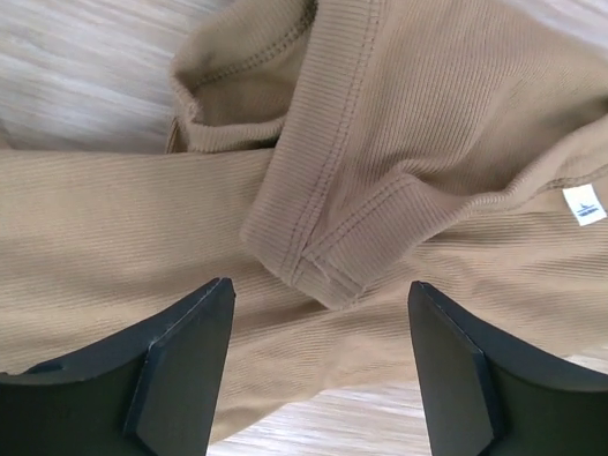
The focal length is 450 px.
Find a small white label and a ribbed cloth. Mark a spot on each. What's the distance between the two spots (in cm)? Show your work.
Small white label: pixel (584, 206), depth ≈ 17.9 cm
Ribbed cloth: pixel (440, 111), depth ≈ 16.2 cm
Difference across the image ≈ 7.0 cm
Depth difference = 17.9 - 16.2 = 1.7 cm
Total distance = √(difference across the image² + depth difference²) = √(7.0² + 1.7²) = 7.2 cm
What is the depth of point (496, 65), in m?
0.166
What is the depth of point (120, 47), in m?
0.160
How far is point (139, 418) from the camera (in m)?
0.077
